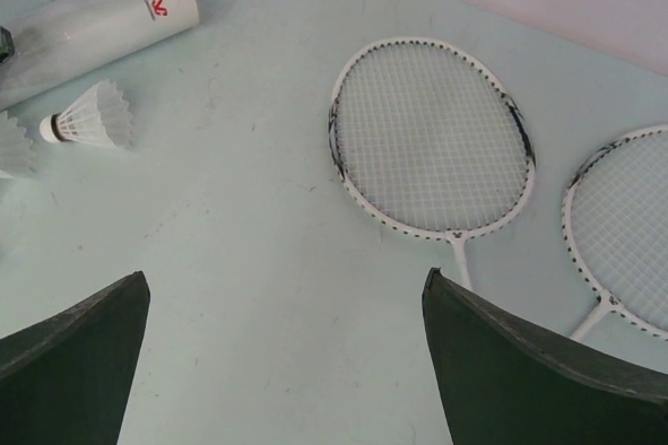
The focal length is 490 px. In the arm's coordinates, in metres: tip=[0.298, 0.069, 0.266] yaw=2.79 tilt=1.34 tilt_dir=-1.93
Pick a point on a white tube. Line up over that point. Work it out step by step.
White tube: pixel (96, 26)
Where the gripper would land: (274, 394)
Offset right in the picture: about -0.170 m
Offset up in the picture: about 0.318 m
Picture right, in the arm's axes = (cos(yaw), sin(yaw)) = (cos(2.79), sin(2.79)) = (-0.939, 0.344)
Picture up, in the arm's axes = (-sin(yaw), cos(yaw)) = (-0.344, -0.939)
Move = offset right * picture right + offset up * picture up = -0.170 * (-0.939, 0.344) + 0.318 * (-0.344, -0.939) = (0.050, -0.357) m
Target = tip + move = (0.298, 0.069) + (0.050, -0.357) = (0.348, -0.288) m
Length of the move = sqrt(0.050^2 + (-0.357)^2) = 0.360 m
Lined up before moving (within 0.02 m)? 0.360 >= 0.02, so no
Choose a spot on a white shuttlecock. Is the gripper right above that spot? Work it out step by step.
White shuttlecock: pixel (93, 123)
Where the gripper would land: (274, 394)
Offset right in the picture: about -0.162 m
Offset up in the picture: about 0.220 m
Picture right, in the arm's axes = (cos(yaw), sin(yaw)) = (cos(2.79), sin(2.79)) = (-0.939, 0.344)
Picture up, in the arm's axes = (-sin(yaw), cos(yaw)) = (-0.344, -0.939)
Move = offset right * picture right + offset up * picture up = -0.162 * (-0.939, 0.344) + 0.220 * (-0.344, -0.939) = (0.076, -0.262) m
Target = tip + move = (0.298, 0.069) + (0.076, -0.262) = (0.374, -0.193) m
Length of the move = sqrt(0.076^2 + (-0.262)^2) = 0.273 m
Lined up (within 0.02 m)? 0.273 >= 0.02, so no
